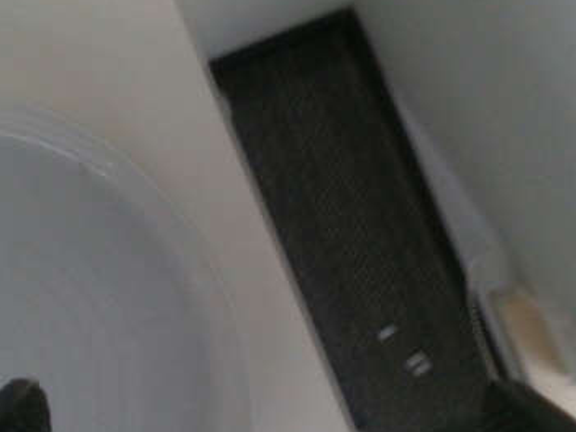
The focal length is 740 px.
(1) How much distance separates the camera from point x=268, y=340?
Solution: 220 millimetres, roughly.
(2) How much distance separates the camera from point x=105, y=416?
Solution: 220 millimetres, roughly.
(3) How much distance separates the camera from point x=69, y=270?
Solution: 218 millimetres, roughly.
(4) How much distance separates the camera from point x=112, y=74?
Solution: 221 millimetres, roughly.
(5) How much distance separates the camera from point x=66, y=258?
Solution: 218 millimetres, roughly.
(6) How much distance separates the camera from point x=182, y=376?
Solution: 217 millimetres, roughly.
